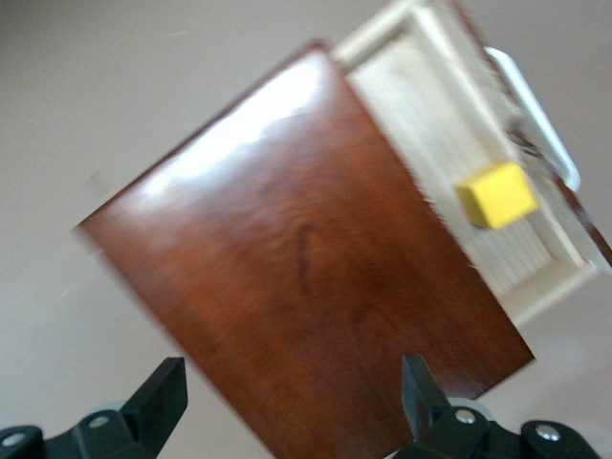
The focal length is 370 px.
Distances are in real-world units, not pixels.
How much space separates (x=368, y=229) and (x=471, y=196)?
19.1 cm

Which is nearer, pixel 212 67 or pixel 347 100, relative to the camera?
pixel 347 100

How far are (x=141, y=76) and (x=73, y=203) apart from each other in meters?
0.20

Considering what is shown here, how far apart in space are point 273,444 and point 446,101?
42.9 cm

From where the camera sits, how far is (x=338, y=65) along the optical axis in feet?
0.95

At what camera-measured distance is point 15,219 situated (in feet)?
1.70

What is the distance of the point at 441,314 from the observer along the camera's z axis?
1.077 ft

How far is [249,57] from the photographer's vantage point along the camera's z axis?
48.3cm

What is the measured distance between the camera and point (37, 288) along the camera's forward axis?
1.754 ft

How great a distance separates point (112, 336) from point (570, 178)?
2.046 ft

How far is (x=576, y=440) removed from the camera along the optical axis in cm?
9.3

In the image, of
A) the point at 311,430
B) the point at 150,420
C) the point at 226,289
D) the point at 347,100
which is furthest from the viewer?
the point at 311,430

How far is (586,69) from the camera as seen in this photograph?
490mm

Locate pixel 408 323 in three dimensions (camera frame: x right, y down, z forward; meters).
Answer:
(0.089, 0.080, 0.329)

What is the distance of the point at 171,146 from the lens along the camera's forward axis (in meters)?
0.50

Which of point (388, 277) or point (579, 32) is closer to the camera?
point (388, 277)

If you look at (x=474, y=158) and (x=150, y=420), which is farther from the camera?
(x=474, y=158)

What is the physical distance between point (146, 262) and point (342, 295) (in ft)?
0.56

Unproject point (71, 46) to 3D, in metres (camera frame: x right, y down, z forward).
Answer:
(-0.309, -0.244, 0.477)

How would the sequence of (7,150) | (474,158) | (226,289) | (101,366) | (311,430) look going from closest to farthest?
1. (226,289)
2. (311,430)
3. (474,158)
4. (7,150)
5. (101,366)

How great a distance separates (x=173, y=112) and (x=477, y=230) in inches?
17.03

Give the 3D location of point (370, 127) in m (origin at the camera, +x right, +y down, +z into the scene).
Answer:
(0.050, -0.085, 0.298)

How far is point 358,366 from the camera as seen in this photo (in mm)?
336
